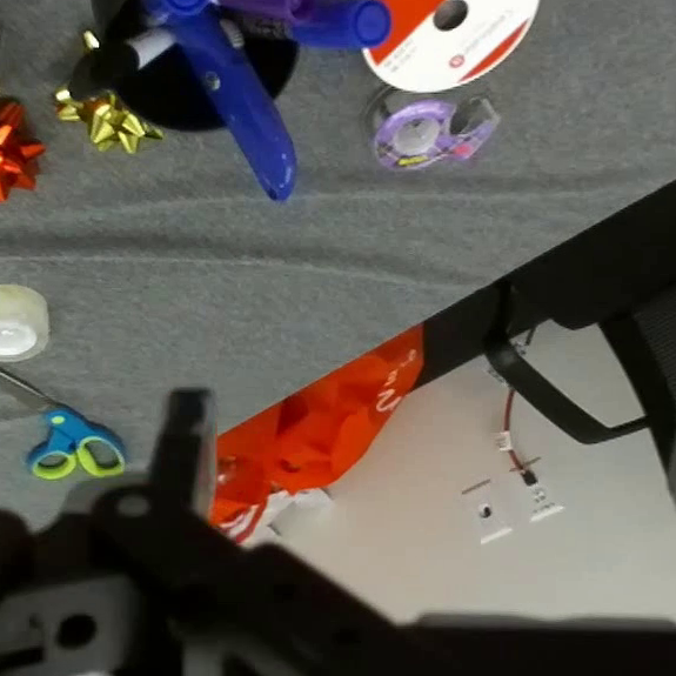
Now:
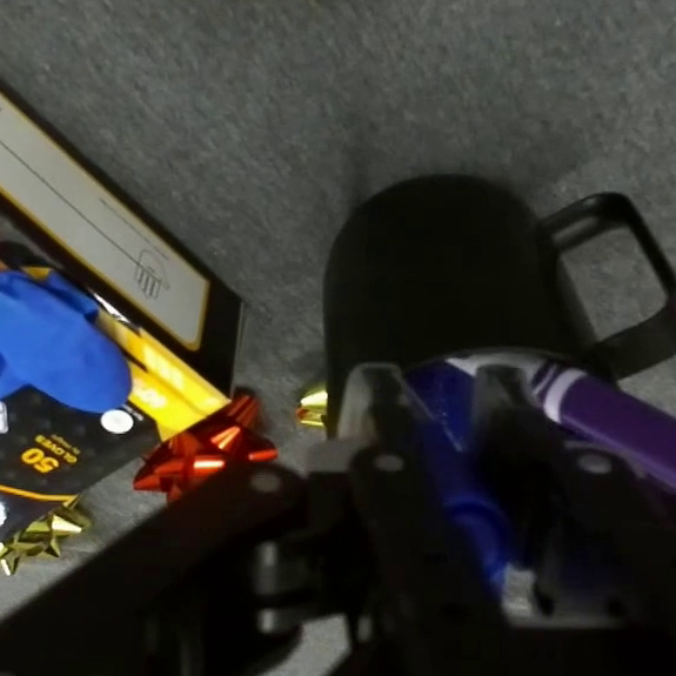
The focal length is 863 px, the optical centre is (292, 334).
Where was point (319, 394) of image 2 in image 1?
[70, 89]
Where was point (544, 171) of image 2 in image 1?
out of view
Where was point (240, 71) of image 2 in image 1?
out of view
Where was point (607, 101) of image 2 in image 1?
out of view
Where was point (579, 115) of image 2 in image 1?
out of view
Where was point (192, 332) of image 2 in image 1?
out of view
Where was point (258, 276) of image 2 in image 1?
out of view
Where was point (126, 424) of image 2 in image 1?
out of view
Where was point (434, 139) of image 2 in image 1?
out of view
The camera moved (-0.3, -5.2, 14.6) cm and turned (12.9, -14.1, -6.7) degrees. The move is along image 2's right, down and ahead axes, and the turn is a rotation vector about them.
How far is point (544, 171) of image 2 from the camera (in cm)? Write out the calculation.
In image 1: out of view, so can't triangulate
Depth: about 30.6 cm
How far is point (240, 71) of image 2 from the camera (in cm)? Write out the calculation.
In image 1: out of view, so can't triangulate
Depth: about 28.5 cm
